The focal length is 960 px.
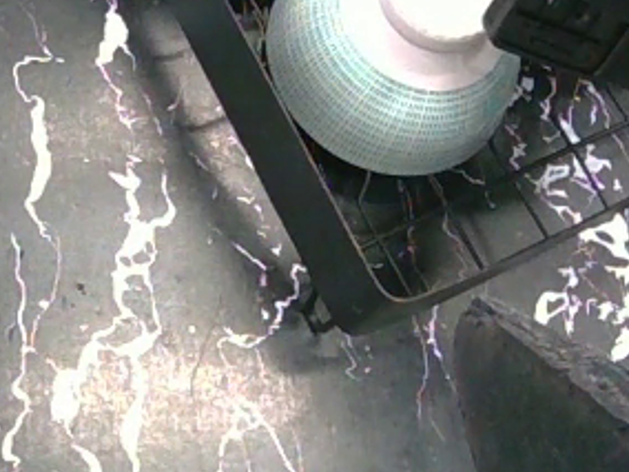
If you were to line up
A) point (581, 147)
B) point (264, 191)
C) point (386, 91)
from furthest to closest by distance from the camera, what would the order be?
point (581, 147), point (264, 191), point (386, 91)

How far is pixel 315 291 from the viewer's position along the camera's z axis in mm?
401

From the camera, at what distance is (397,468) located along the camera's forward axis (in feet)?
1.316

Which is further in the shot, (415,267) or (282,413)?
(415,267)

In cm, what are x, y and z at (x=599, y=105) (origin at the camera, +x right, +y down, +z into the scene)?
(13.7, -6.4, 49.0)

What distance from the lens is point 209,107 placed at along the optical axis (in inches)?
16.80

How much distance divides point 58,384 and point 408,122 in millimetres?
173

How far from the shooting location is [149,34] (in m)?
0.430

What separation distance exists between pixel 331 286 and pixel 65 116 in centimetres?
13.8

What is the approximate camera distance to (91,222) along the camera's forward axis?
394mm

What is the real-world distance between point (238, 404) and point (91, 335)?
2.56 inches

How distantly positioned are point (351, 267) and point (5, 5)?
19.8 cm

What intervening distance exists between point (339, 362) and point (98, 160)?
0.133m

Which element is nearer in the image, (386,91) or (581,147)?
(386,91)

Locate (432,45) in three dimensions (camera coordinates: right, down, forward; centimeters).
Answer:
(4.4, -7.3, 37.4)

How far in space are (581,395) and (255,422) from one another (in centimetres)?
29.1

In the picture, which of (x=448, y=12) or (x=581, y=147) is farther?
(x=581, y=147)

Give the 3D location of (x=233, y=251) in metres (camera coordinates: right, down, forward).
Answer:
(-0.036, 0.007, 0.409)

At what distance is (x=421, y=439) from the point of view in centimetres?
40.8

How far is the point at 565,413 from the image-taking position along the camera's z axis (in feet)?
0.371

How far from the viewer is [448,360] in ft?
1.390

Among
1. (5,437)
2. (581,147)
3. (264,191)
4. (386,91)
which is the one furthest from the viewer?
(581,147)

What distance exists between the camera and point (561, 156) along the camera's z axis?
18.60 inches
